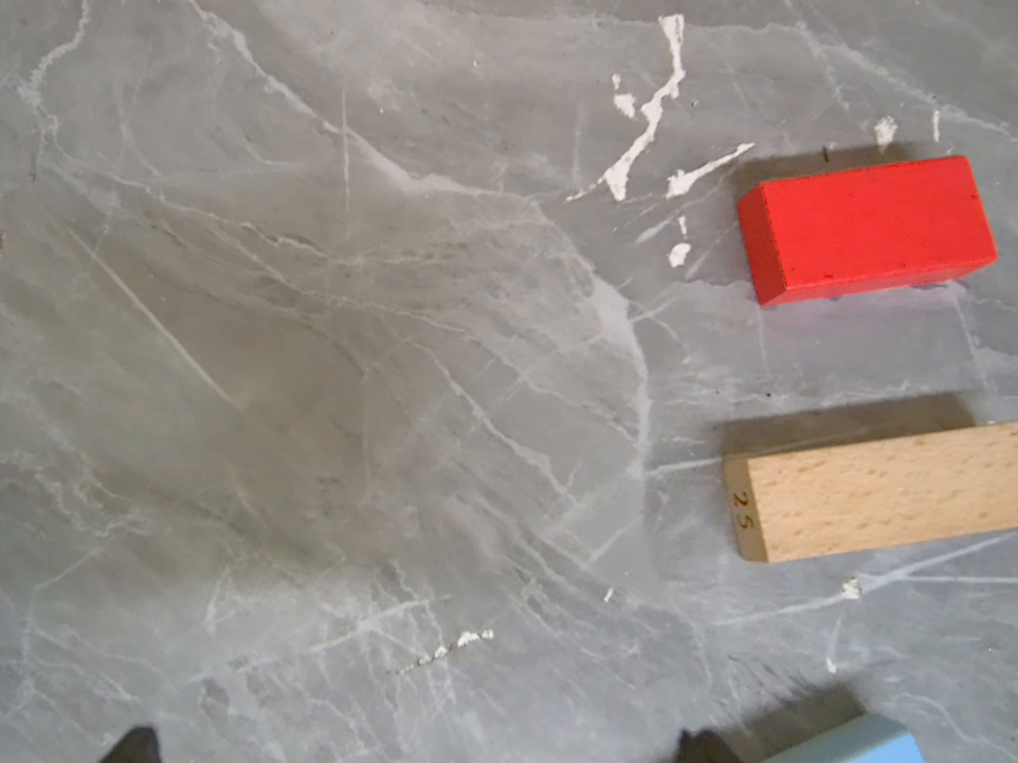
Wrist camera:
For a two-finger grasp, how wide is the red rectangular block near (866, 226) in cm?
Roughly 3.1 cm.
How far away from the viewer does the tan wood block near (866, 496) sit in cm?
Roughly 17.5 cm.
Actual length of the red rectangular block near (866, 226), please. In cm, please.
Roughly 6.3 cm.
